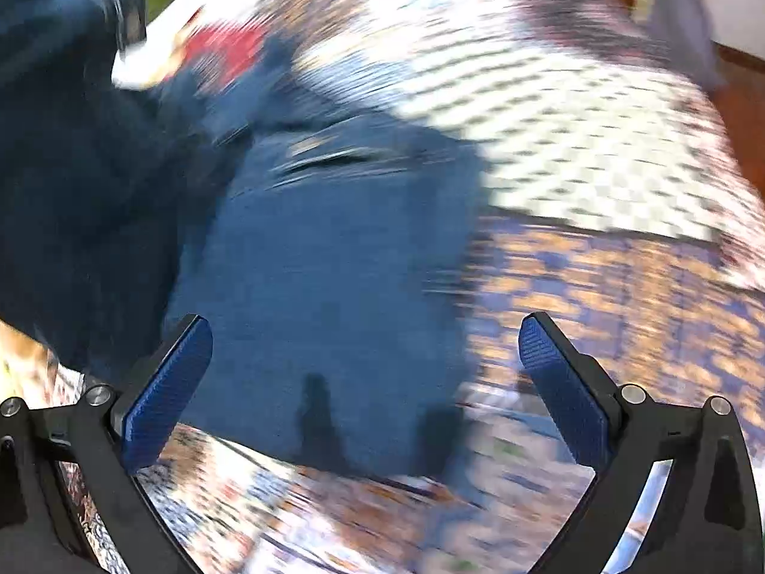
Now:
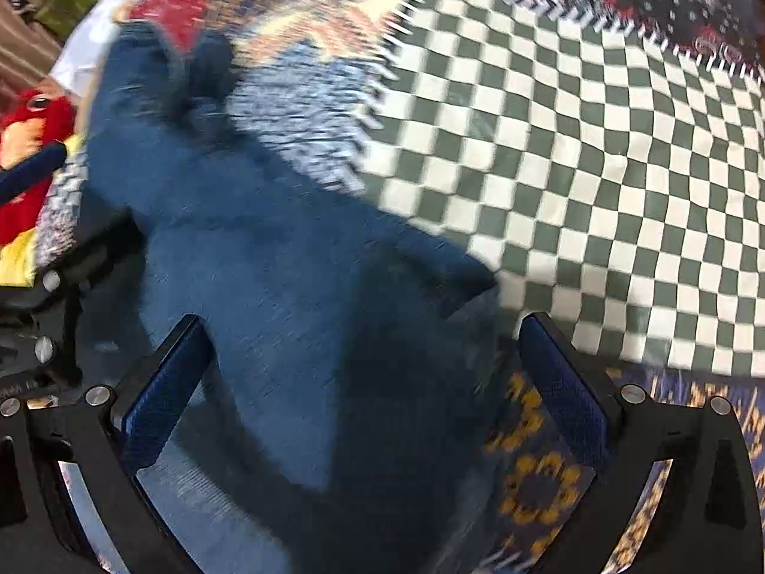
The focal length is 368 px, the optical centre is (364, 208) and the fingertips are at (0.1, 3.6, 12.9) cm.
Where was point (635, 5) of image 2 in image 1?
[578, 38]
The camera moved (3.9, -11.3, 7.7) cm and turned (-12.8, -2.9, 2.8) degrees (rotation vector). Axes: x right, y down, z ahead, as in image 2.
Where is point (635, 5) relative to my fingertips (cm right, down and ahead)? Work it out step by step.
Same point in image 1: (578, 38)
Lens distortion: large, but it mostly cancels out here
With the camera's turn undone = (578, 38) rotated by (12.8, 2.9, -2.8) degrees = (627, -98)
Disparity in y = -98 − 5 = -103 px
Pixels from centre = -98 − 208 = -306 px
Depth = (focal length × move down − pixels from centre × move ahead) / disparity = (368 × (-11.3) − (-306) × 7.7) / (-103) = (-4158.4 − (-2356.2)) / (-103) = -1802.2 / (-103) = 17.5 cm
Right of the camera ≈ 19.0 cm
Down from the camera ≈ -14.2 cm
Offset = (right, down, depth) − fingertips = (19.0, -14.2, 17.5) − (0.1, 3.6, 12.9) = (18.9, -17.8, 4.6) cm
If I closed now, would that point be between the fingertips? no
